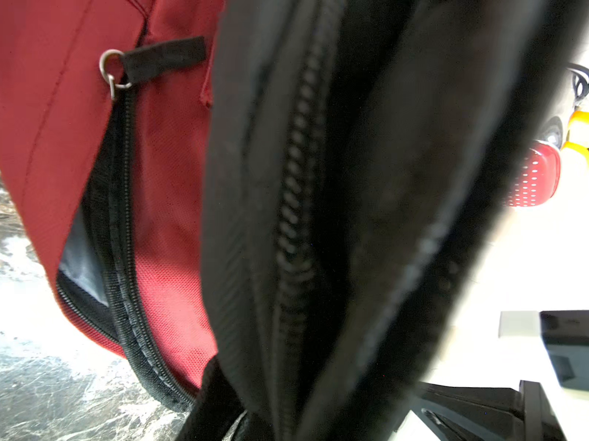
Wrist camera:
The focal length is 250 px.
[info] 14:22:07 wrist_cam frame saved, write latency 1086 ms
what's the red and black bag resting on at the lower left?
it's resting on a grey marbled surface.

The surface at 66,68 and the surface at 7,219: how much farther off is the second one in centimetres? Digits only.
5.6

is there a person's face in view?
no, there isn't

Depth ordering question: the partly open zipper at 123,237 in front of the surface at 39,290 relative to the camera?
Yes

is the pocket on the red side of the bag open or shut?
it's open

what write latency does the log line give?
the log gives a write latency of 1086 ms.

